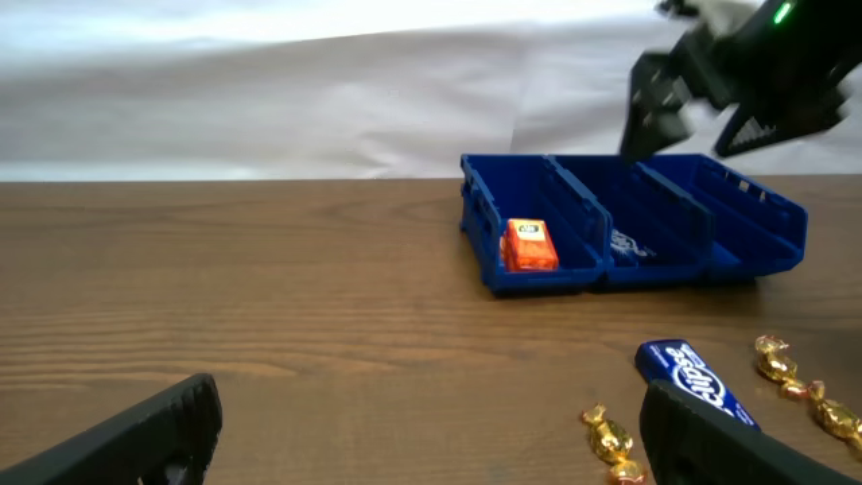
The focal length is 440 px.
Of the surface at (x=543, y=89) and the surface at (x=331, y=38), the surface at (x=331, y=38) is higher.
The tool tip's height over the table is 17 centimeters.
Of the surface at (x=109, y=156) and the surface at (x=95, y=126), the surface at (x=95, y=126) is higher.
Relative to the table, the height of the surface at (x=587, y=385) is 0 centimeters.
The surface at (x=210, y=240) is 0 centimeters above the table.
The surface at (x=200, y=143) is 6 centimeters above the table.
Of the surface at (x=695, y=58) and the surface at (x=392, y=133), the surface at (x=392, y=133) is lower.
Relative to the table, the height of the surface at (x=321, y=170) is 2 centimeters.
